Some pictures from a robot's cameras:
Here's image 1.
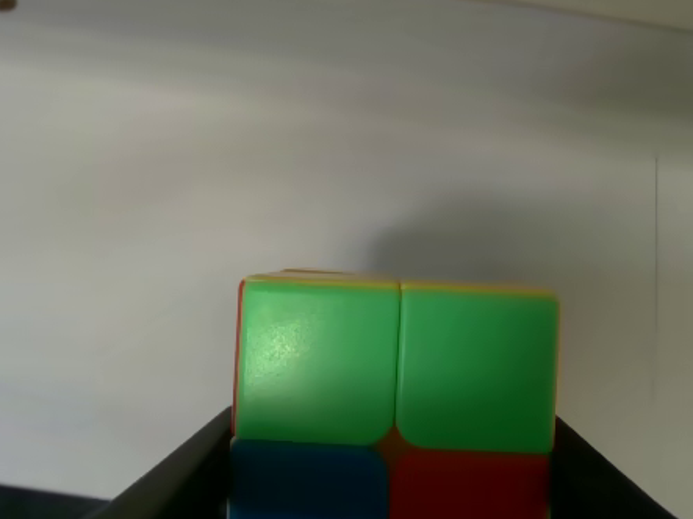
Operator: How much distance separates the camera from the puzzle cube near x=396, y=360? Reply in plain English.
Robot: 79 millimetres, roughly.
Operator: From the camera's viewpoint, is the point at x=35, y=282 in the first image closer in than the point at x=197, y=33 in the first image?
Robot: yes
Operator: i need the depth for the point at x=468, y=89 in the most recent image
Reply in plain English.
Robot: I'd say 196 millimetres.
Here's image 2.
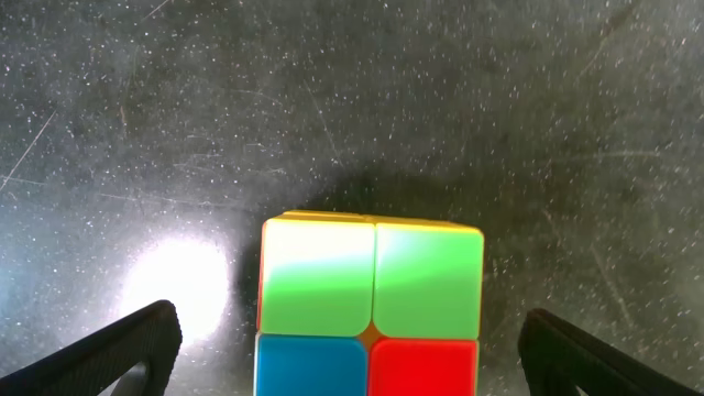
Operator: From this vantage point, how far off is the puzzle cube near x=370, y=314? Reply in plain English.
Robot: Roughly 78 millimetres.
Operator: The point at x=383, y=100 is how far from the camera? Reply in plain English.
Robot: Roughly 129 millimetres from the viewpoint.
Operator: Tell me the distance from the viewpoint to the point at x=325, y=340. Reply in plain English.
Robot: I'd say 78 millimetres.
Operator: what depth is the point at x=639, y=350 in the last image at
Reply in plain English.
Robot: The depth is 132 millimetres.
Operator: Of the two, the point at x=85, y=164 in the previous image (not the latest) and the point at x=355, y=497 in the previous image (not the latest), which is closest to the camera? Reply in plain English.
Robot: The point at x=355, y=497 in the previous image (not the latest) is nearer the lens.
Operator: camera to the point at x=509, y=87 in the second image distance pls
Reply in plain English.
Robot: That's 132 millimetres.
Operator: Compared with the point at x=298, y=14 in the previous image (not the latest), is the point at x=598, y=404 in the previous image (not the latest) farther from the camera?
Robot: no
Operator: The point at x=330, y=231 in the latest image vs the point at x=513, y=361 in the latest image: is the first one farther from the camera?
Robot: no
